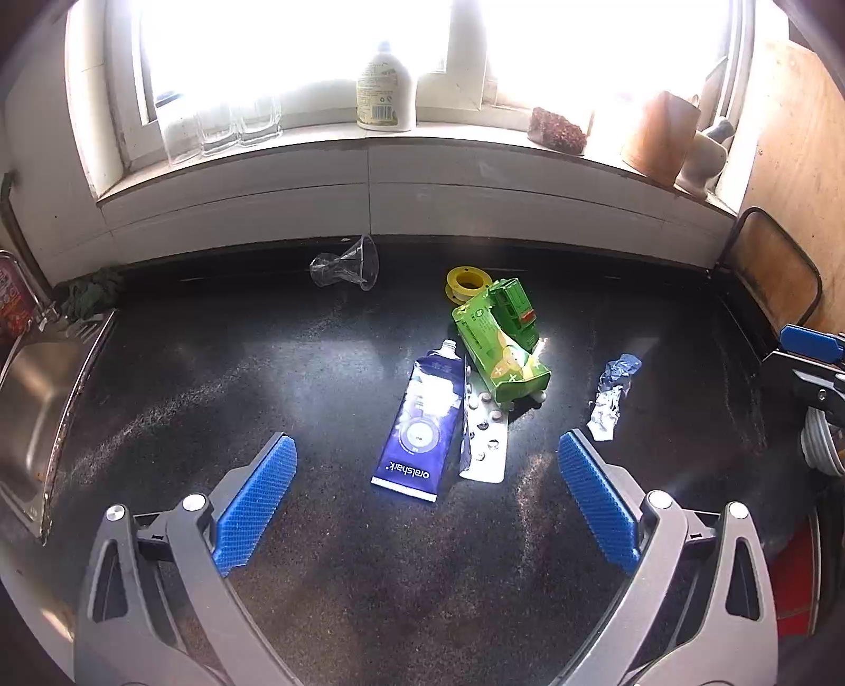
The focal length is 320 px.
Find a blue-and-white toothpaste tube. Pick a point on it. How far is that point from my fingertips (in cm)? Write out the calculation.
Where the fingertips would meet: pixel (423, 426), depth ≈ 13.1 cm
Blue-and-white toothpaste tube: pixel (415, 451), depth ≈ 26.1 cm
Ahead = object depth − fingertip depth = 26.1 − 13.1 = 13.0 cm
Right of the fingertips ≈ -0.7 cm
Down from the fingertips ≈ 5.7 cm
Distance = √(ahead² + right² + down²) = √(13.0² + (-0.7)² + 5.7²) = 14.2 cm
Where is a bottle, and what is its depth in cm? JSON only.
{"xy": [385, 89], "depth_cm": 27.6}
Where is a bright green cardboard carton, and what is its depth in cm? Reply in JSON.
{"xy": [512, 372], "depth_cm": 28.1}
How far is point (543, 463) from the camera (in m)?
0.265
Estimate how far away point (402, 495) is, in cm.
24.3
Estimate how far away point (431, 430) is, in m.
0.272
